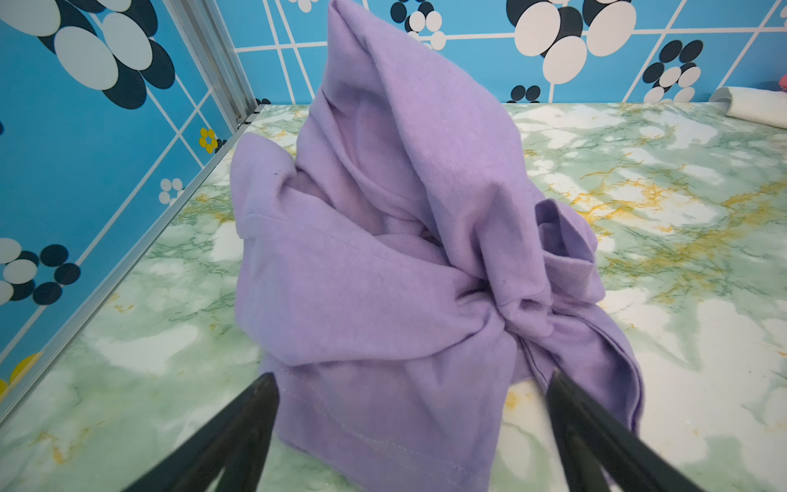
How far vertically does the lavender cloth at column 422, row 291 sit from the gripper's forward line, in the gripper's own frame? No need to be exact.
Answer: up 9mm
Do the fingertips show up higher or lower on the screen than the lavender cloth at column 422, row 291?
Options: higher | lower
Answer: lower
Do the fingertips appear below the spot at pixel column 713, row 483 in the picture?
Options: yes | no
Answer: no
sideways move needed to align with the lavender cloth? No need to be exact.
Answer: right 8mm
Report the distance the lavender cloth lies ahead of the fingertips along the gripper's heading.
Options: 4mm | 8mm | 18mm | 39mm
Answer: 39mm
